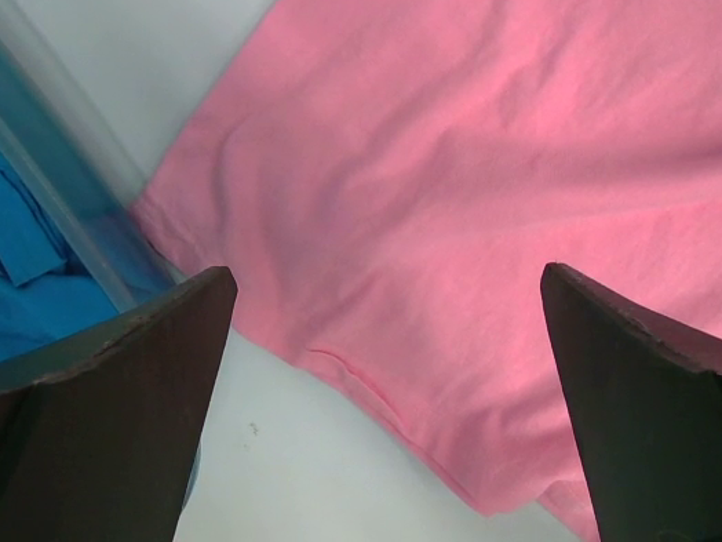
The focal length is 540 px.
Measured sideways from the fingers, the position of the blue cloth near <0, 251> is 193 millimetres to the left.
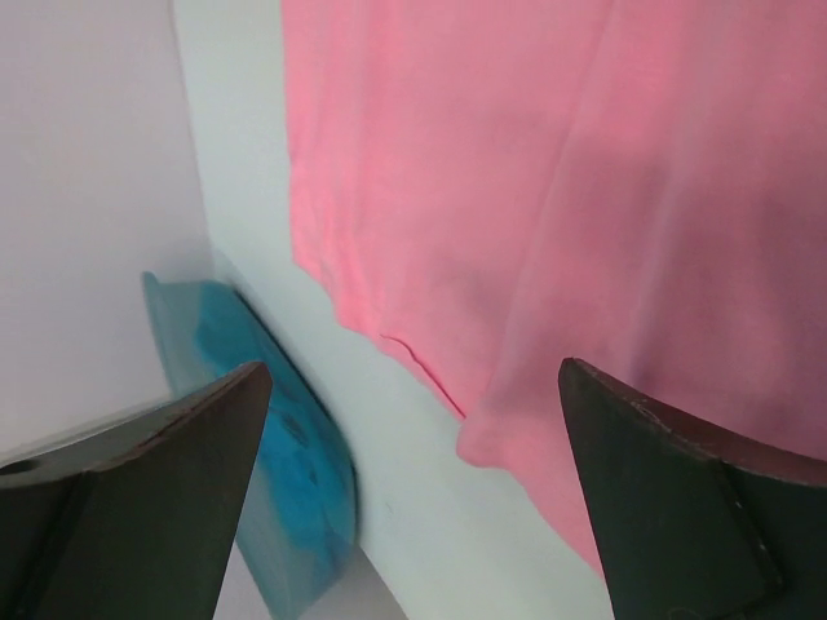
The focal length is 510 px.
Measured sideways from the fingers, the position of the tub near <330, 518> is 68 millimetres to the left.
